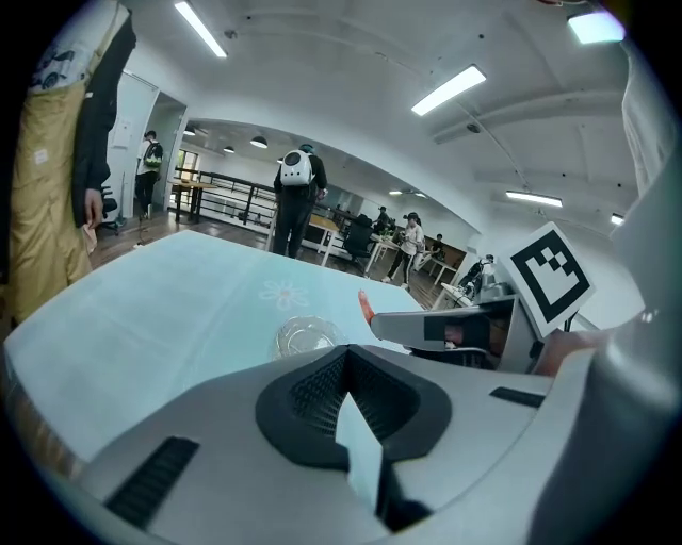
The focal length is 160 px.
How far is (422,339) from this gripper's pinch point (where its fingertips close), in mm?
56

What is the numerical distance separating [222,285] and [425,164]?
4.167 meters

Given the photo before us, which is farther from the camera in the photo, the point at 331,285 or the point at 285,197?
the point at 285,197

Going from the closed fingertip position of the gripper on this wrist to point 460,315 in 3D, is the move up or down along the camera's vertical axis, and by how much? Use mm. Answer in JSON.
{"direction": "up", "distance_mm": 20}

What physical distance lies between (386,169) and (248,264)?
335.7cm

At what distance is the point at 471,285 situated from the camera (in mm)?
1318

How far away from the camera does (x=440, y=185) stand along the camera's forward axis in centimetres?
319.1

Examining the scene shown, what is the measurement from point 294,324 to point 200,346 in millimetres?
197

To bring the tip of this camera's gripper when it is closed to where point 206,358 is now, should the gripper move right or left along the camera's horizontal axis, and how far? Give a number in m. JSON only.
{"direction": "left", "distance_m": 0.243}

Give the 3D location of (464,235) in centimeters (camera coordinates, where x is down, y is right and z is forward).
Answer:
(-108.1, 373.7, 421.7)

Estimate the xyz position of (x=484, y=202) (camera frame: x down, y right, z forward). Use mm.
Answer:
(-1936, 4017, 3490)

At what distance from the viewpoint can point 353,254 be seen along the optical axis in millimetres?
3042

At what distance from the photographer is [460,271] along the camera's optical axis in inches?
170.82

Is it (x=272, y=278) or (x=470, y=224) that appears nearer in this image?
(x=272, y=278)

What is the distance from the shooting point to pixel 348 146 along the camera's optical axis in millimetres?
2628

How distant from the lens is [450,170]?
308.5cm

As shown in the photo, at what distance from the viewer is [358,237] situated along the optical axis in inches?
120.37

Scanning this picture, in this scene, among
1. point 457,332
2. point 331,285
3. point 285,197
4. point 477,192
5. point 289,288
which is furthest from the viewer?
point 477,192

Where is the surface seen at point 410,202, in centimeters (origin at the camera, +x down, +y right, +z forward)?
(-241.6, 241.3, 520.6)

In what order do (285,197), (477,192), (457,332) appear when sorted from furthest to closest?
(477,192)
(285,197)
(457,332)

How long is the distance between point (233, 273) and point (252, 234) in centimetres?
280.7

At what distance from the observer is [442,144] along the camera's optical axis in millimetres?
2695

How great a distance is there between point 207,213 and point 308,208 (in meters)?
2.593

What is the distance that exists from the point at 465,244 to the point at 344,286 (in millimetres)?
5192

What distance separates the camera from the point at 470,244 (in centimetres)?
412.4

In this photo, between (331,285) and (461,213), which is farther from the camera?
(461,213)

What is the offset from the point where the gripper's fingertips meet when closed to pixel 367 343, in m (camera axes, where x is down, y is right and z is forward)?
(0.138, 0.057, 0.291)
